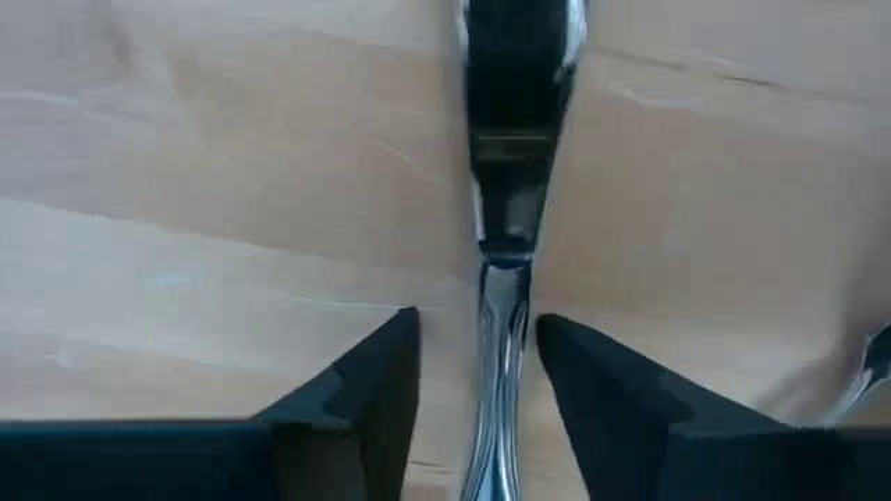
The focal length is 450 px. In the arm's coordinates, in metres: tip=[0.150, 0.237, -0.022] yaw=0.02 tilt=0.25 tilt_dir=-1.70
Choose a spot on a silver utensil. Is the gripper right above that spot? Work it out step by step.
Silver utensil: pixel (504, 209)
Going straight down, the gripper lands at: (489, 328)
Offset right in the image: about 0.001 m
Offset up in the image: about 0.036 m
Image right, in the arm's axes = (cos(yaw), sin(yaw)) = (cos(0.02), sin(0.02)) = (1.000, 0.020)
Image up, in the arm's axes = (-sin(yaw), cos(yaw)) = (-0.020, 1.000)
Move = offset right * image right + offset up * image up = 0.001 * (1.000, 0.020) + 0.036 * (-0.020, 1.000) = (0.000, 0.036) m
New position = tip + move = (0.150, 0.237) + (0.000, 0.036) = (0.150, 0.273) m
Length of the move = sqrt(0.000^2 + 0.036^2) = 0.036 m
Lined up (within 0.02 m)? 0.036 >= 0.02, so no
